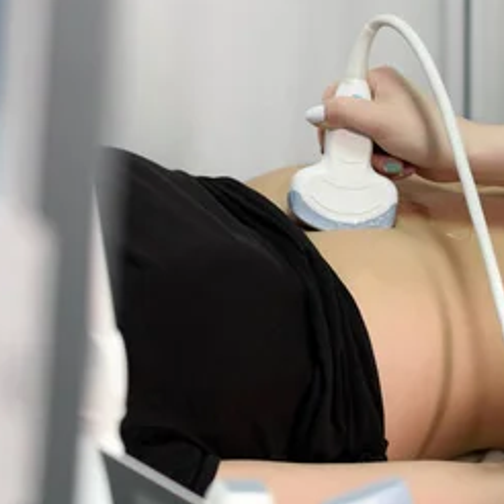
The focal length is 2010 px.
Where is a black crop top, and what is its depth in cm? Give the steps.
Position in the image: (232, 330)
Endpoints: (113, 150), (318, 462)
Size in pixels = √((318 − 113)² + (462 − 150)²) = 373 px
Real size ≈ 25.3 cm
Distance from the camera = focal length × real size / size in pixels = 2010 × 25.3 / 373 = 136.3 cm
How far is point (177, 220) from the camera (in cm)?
135.5
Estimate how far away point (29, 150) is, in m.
0.714
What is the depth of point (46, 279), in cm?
72.1
